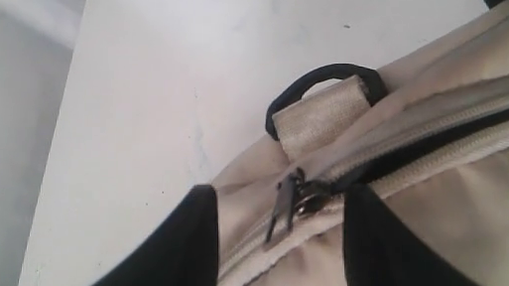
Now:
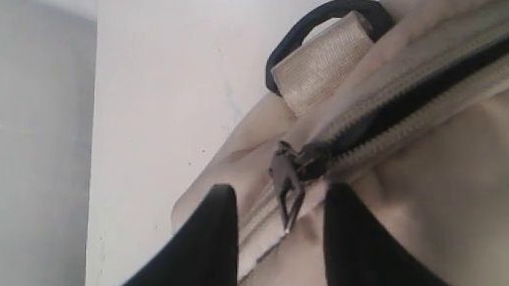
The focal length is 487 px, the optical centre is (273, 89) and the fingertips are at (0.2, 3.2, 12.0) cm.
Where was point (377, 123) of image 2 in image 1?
[370, 172]
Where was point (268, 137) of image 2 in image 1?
[259, 177]
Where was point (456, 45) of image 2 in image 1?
[444, 115]
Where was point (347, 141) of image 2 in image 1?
[344, 184]
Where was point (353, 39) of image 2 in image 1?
[352, 99]
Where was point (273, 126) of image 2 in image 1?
[265, 167]
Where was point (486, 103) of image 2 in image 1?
[461, 169]
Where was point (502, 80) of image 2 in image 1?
[476, 151]
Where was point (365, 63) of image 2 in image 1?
[365, 119]
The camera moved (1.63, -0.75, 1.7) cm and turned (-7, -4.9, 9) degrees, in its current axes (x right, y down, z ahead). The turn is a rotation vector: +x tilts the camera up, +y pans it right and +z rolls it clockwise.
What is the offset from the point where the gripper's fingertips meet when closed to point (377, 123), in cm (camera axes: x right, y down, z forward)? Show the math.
Match in image 1: (370, 172)
Lens distortion: small
Without the rotation = (370, 172) rotated by (7, 4.9, -9) degrees = (420, 94)
Parallax in x = 420 − 377 = 43 px
Pixels from centre = 420 − 273 = 147 px
Depth = (focal length × move right − pixels from centre × move ahead) ÷ parallax = (487 × 1.63 − 147 × 1.7) ÷ 43 = (793.81 − 249.9) ÷ 43 = 543.91 ÷ 43 = 12.6 cm
Right of the camera = (x − centre x) × depth ÷ focal length = (377 − 273) × 12.6 ÷ 487 = 2.7 cm
Down from the camera = (y − centre y) × depth ÷ focal length = (123 − 89) × 12.6 ÷ 487 = 0.9 cm
From the fingertips = (right, down, depth) − fingertips = (2.7, 0.9, 12.6) − (0.2, 3.2, 12.0) = (2.5, -2.3, 0.6) cm
Between the fingers? no
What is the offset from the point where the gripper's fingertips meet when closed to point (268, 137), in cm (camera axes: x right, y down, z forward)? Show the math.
Match in image 1: (259, 177)
Lens distortion: small
Without the rotation = (259, 177) rotated by (7, 4.9, -9) degrees = (310, 115)
Parallax in x = 310 − 268 = 42 px
Pixels from centre = 310 − 273 = 37 px
Depth = (focal length × move right − pixels from centre × move ahead) ÷ parallax = (487 × 1.63 − 37 × 1.7) ÷ 42 = (793.81 − 62.9) ÷ 42 = 730.91 ÷ 42 = 17.4 cm
Right of the camera = (x − centre x) × depth ÷ focal length = (268 − 273) × 17.4 ÷ 487 = -0.2 cm
Down from the camera = (y − centre y) × depth ÷ focal length = (137 − 89) × 17.4 ÷ 487 = 1.7 cm
From the fingertips = (right, down, depth) − fingertips = (-0.2, 1.7, 17.4) − (0.2, 3.2, 12.0) = (-0.4, -1.5, 5.4) cm
Between the fingers? no
